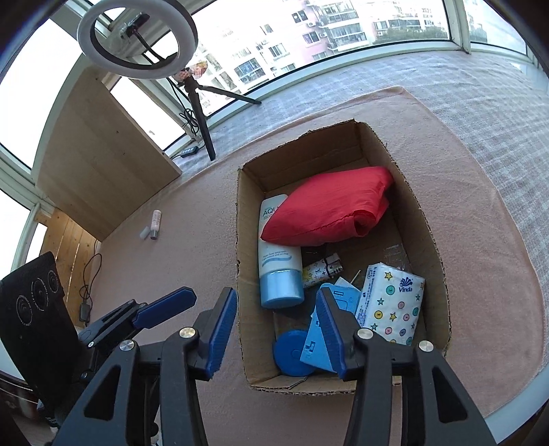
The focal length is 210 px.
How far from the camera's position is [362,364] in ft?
0.205

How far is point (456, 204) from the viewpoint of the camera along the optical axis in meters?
0.167

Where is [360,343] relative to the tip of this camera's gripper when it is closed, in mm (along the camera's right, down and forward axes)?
(32, 4, -59)

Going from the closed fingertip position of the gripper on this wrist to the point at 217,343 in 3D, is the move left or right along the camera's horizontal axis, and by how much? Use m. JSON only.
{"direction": "left", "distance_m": 0.025}

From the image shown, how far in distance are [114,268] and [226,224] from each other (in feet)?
1.413

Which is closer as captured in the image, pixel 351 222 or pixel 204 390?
pixel 351 222

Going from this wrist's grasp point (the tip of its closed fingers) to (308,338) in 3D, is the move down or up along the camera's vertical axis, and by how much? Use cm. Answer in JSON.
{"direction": "down", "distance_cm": 4.7}

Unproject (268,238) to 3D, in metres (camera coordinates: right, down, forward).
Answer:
(-0.007, 0.000, 0.206)

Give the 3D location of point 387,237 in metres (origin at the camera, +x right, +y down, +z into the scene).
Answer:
(0.112, -0.001, 0.191)

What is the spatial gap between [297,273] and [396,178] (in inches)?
4.91

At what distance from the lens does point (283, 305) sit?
18.8cm

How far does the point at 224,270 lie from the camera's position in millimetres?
276

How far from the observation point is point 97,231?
57.9 centimetres

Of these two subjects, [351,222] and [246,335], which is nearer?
[351,222]

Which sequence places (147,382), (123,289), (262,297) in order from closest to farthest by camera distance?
(147,382) → (262,297) → (123,289)

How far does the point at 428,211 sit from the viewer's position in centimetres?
18.2

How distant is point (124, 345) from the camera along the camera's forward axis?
0.204ft

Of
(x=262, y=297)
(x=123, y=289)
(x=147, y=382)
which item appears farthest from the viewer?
(x=123, y=289)

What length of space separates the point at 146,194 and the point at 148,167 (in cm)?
8.8

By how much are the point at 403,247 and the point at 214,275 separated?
234 mm

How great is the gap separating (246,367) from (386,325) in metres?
0.113

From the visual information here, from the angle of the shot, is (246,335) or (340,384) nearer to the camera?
(340,384)

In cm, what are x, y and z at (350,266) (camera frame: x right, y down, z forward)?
(7.4, 2.7, 19.9)

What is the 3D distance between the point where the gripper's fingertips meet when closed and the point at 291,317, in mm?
87

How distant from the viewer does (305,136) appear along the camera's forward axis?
0.715 feet

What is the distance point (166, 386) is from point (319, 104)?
43.1cm

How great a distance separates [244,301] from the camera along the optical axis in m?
0.180
